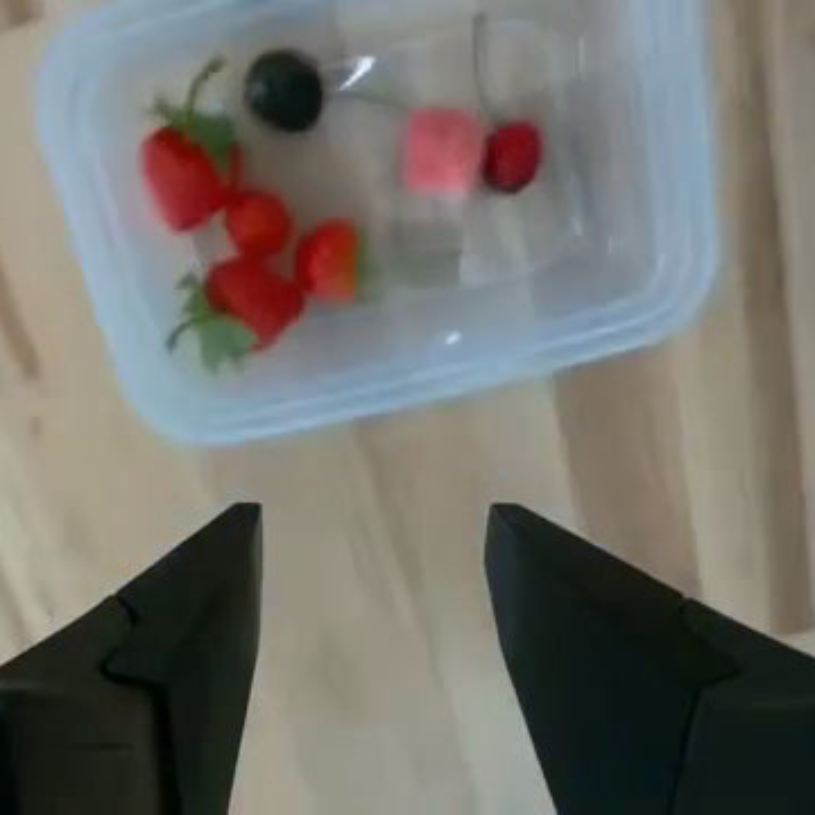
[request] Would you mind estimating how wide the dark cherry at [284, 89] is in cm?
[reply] 2.5 cm
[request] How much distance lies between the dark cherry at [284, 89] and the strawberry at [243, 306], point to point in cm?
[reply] 7.1 cm
